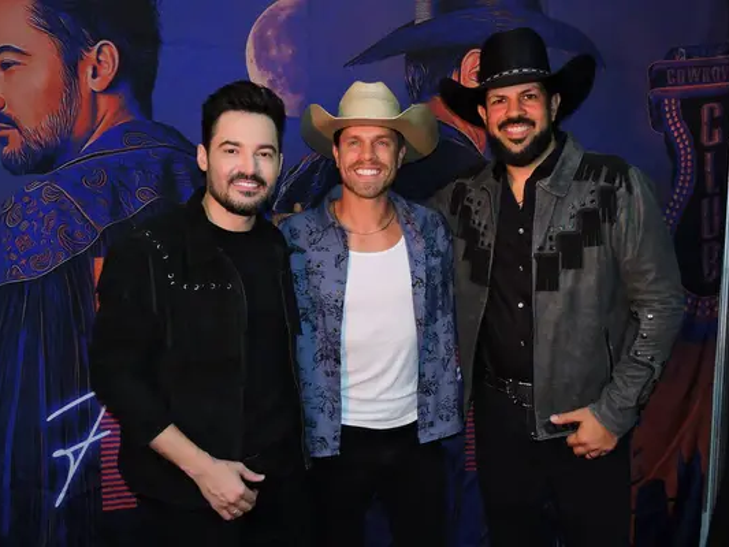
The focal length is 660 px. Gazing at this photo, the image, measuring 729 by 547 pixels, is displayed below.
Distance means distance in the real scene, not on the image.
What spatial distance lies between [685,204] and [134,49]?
2677 mm

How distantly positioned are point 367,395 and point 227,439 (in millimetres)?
554

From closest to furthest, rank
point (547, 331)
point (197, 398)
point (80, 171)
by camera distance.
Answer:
point (197, 398), point (547, 331), point (80, 171)

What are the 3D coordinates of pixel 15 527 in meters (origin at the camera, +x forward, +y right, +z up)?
(2.59, -1.39, -1.01)

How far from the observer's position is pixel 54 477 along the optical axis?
8.61 feet

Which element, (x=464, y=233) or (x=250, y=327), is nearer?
(x=250, y=327)

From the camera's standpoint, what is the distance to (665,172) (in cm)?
328

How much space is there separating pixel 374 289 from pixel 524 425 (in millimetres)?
696

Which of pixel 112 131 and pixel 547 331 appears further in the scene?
pixel 112 131

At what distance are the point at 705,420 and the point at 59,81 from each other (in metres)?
3.35

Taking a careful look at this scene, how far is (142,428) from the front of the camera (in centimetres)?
172

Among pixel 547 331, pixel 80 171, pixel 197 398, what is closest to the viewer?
pixel 197 398

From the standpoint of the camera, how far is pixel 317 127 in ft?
8.25

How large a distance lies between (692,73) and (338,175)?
6.01ft

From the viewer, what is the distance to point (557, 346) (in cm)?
223

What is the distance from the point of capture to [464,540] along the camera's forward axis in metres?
3.13

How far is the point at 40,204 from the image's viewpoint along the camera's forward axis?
8.52ft

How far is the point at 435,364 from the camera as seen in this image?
90.5 inches

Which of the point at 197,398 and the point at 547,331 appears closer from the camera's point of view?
the point at 197,398

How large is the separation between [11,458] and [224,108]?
1699 mm

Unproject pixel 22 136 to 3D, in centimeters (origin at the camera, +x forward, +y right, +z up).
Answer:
(257, -135, 54)

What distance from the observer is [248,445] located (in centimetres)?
186

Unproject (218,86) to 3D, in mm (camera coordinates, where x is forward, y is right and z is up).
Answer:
(2781, -622, 793)
